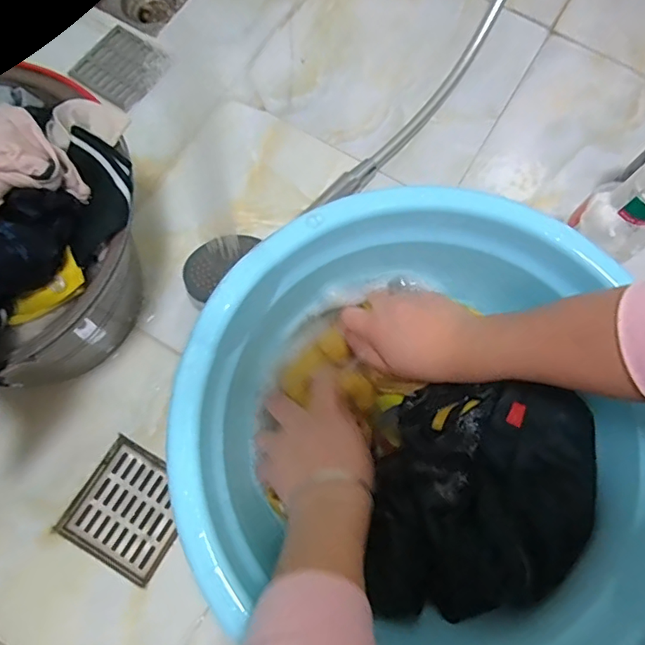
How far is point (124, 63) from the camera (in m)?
0.660
